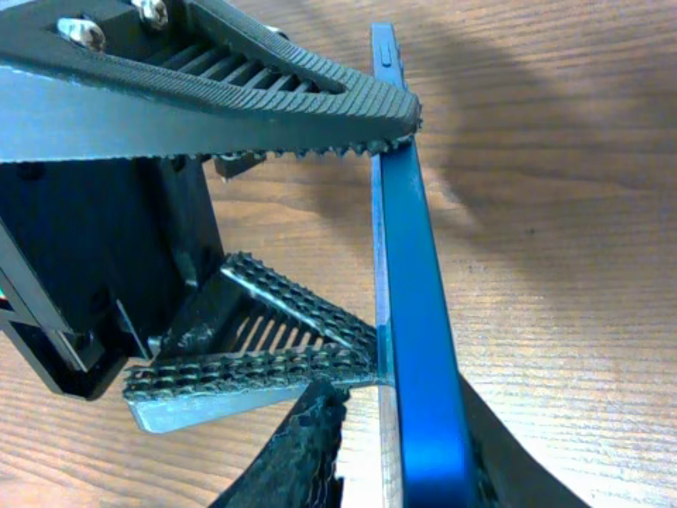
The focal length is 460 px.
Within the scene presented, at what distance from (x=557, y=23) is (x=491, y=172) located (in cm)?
10.0

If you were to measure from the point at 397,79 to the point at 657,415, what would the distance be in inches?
7.66

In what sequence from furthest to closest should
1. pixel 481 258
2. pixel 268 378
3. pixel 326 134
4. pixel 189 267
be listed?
pixel 481 258, pixel 189 267, pixel 268 378, pixel 326 134

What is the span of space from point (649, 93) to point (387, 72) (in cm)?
18.6

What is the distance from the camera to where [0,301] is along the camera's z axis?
0.116 m

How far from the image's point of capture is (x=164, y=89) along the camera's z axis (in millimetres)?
79

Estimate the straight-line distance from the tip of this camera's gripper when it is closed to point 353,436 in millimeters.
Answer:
178

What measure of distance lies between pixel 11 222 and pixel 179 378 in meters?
0.063

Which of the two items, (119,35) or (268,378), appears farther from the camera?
(268,378)

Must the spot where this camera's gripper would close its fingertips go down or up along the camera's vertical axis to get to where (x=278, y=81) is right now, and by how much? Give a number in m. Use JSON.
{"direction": "up", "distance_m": 0.072}

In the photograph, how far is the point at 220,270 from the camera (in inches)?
6.65

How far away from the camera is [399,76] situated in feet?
0.421

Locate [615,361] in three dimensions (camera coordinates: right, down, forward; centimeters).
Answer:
(13.5, 5.2, 21.2)

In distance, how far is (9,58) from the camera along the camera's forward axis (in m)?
0.074

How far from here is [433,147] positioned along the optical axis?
0.275 m

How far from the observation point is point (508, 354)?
23.3cm

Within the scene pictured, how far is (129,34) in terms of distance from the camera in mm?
96

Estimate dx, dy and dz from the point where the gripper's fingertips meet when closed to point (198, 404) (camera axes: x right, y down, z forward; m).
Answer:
(-0.047, 0.009, 0.040)

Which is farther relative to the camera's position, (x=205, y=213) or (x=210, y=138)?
(x=205, y=213)

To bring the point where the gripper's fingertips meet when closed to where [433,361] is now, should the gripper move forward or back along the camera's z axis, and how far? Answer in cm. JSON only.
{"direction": "back", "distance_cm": 3.4}

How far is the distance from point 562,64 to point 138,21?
0.239 metres

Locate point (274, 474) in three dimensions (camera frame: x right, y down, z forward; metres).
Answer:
(-0.009, 0.031, 0.064)

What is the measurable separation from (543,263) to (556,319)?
1.19 inches

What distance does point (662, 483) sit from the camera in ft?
0.636

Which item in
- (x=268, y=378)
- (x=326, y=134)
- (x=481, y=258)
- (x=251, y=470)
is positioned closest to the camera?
(x=251, y=470)

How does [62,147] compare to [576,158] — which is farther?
[576,158]

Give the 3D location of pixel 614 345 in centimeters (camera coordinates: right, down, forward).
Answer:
(13.5, 4.5, 21.3)
